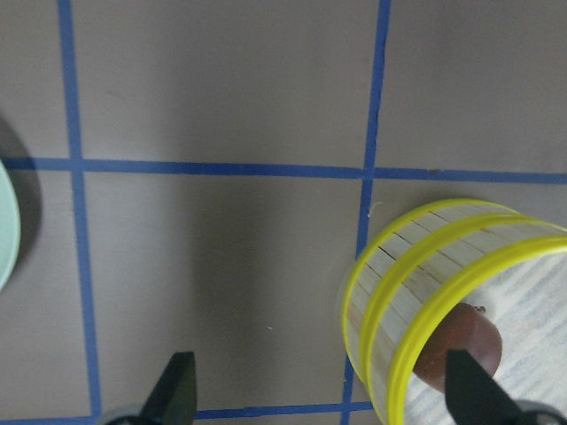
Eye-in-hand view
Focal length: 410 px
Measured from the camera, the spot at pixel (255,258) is 36.7 centimetres away.
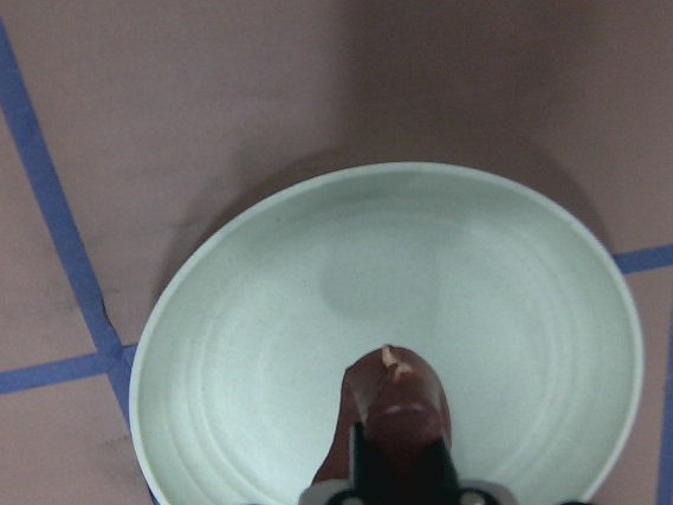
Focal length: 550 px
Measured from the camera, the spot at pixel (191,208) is 20.4 centimetres away.
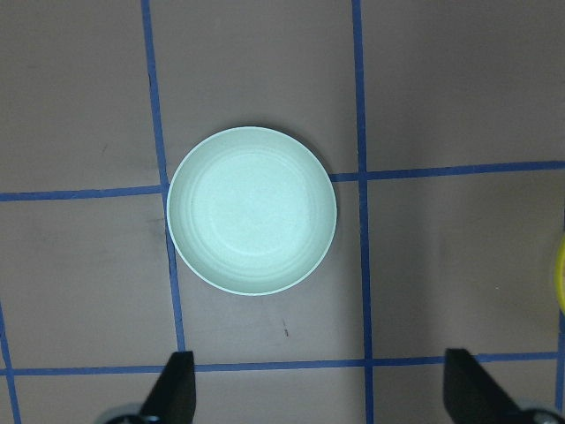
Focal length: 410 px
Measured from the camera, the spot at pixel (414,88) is 47.5 centimetres away.
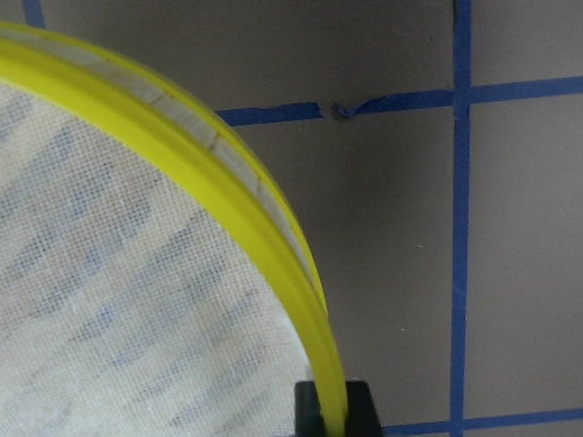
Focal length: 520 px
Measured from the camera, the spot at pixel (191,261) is 14.8 centimetres away.
